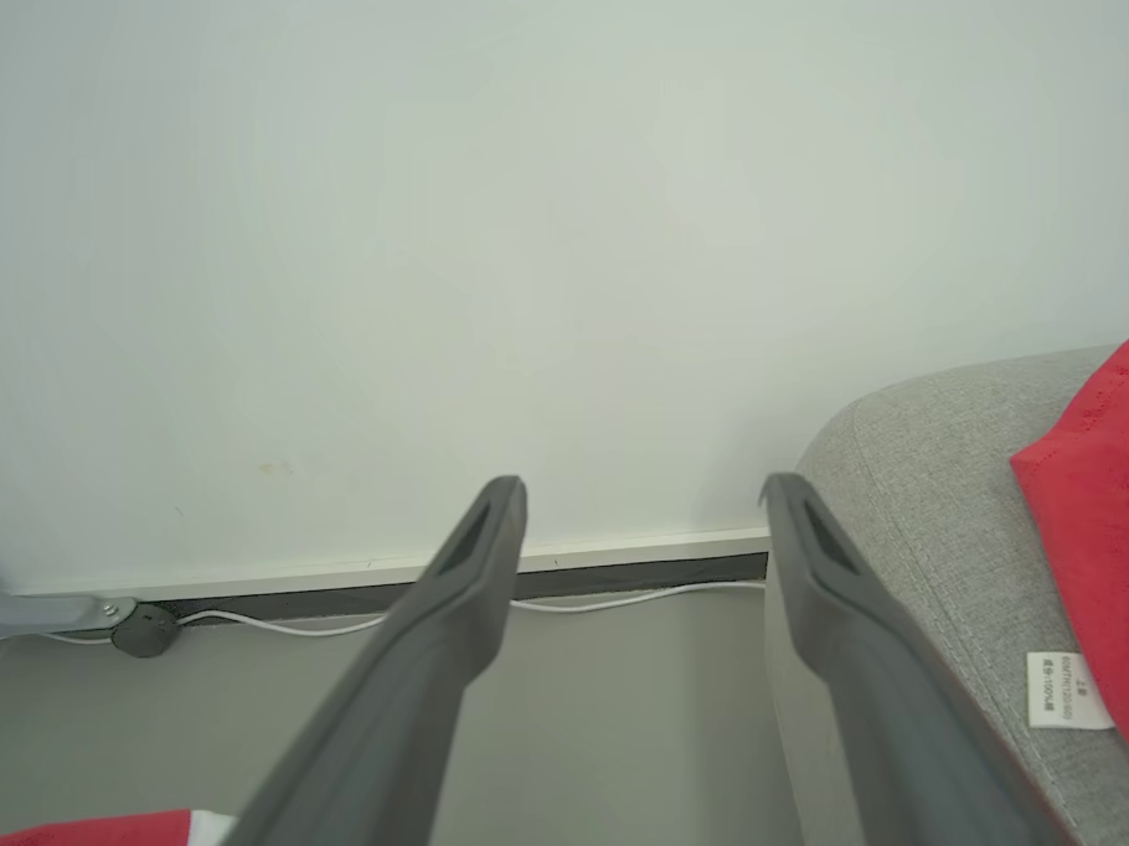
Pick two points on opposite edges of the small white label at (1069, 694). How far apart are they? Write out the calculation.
Physical size ≈ 2.2 cm
Edges: (1069, 653), (1069, 728)
Size in pixels = 728 - 653 = 75 px
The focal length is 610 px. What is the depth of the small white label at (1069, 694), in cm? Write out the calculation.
Depth = focal length × physical size / size in pixels = 610 × 2.2 / 75 = 17.9 cm
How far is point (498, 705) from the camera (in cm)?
53.7
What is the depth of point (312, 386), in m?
0.506
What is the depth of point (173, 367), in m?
0.494
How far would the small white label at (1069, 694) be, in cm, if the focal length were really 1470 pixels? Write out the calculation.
Depth = focal length × physical size / size in pixels = 1470 × 2.2 / 75 = 43.1 cm
